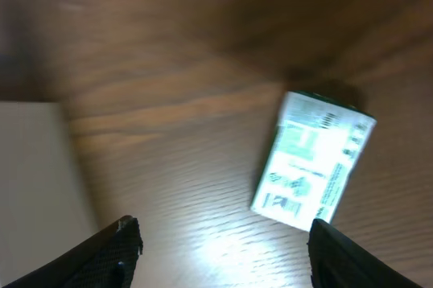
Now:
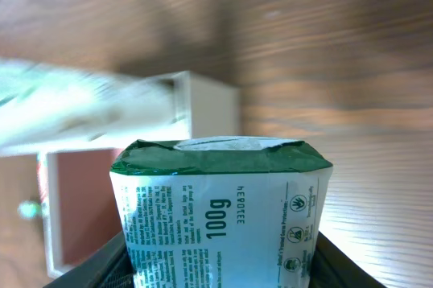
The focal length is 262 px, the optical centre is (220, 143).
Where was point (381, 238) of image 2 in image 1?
[242, 225]
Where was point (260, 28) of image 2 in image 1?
[60, 25]
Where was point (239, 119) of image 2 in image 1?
[68, 136]
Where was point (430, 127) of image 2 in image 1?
[254, 105]
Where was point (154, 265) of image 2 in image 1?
moved
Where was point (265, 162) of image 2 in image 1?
moved
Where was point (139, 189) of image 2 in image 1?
moved
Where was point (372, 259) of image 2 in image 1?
[239, 248]
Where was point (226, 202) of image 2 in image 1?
moved
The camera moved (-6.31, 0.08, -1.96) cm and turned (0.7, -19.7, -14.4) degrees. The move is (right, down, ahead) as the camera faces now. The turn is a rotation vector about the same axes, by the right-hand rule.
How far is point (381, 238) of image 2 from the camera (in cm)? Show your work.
Same point in image 1: (242, 225)
Lens distortion: small
Corrected for the turn = (242, 225) rotated by (-0.7, 19.7, 14.4) degrees = (314, 250)
Parallax in x = 314 − 381 = -67 px
Pixels from centre = 314 − 220 = 94 px
Depth = (focal length × move right − pixels from centre × move ahead) / parallax = (262 × (-6.31) − 94 × (-1.96)) / (-67) = (-1653.22 − (-184.24)) / (-67) = -1468.98 / (-67) = 21.9 cm
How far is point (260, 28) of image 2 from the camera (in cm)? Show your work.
Same point in image 1: (60, 25)
Lens distortion: small
Corrected for the turn = (60, 25) rotated by (-0.7, 19.7, 14.4) degrees = (194, 20)
Parallax in x = 194 − 260 = -66 px
Pixels from centre = 194 − 220 = -26 px
Depth = (focal length × move right − pixels from centre × move ahead) / parallax = (262 × (-6.31) − (-26) × (-1.96)) / (-66) = (-1653.22 − 50.96) / (-66) = -1704.18 / (-66) = 25.8 cm
